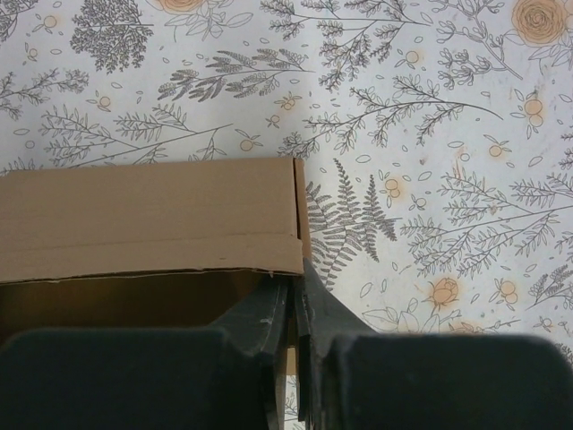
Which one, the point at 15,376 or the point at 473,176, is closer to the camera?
the point at 15,376

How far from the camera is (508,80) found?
27.5 centimetres

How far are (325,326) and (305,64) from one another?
0.781 ft

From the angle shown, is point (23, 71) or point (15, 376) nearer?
point (15, 376)

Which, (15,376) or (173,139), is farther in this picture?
(173,139)

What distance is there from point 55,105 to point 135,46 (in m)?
0.072

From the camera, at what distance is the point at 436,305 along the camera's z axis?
0.269 m

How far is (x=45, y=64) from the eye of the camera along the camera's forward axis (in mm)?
284

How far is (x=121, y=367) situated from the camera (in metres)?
0.032

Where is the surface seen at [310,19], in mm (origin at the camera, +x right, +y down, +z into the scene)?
(17, -142, 281)

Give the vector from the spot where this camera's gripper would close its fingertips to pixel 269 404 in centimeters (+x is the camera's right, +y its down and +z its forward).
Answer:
(-0.4, 0.7, -9.4)

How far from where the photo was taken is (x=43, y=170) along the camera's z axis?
0.884ft

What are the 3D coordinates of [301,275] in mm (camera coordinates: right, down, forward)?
(4, 18, 118)

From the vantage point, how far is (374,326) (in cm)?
26.9

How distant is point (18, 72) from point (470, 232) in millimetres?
346

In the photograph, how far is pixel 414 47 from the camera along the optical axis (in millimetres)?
278

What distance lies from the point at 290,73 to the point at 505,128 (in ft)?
0.522

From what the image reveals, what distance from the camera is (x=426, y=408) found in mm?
29

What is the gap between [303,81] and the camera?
27.9 centimetres

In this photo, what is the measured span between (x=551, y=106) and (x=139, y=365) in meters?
0.329

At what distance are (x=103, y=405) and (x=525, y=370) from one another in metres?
0.034

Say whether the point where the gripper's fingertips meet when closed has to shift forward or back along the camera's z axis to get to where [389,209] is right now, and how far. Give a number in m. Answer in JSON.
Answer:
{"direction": "forward", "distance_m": 0.124}

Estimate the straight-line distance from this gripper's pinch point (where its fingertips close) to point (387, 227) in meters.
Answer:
0.142

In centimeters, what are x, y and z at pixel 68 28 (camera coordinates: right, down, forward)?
(-15.9, -13.6, 28.5)

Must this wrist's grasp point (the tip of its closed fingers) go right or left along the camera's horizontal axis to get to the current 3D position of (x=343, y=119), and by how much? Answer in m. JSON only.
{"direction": "right", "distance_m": 0.039}
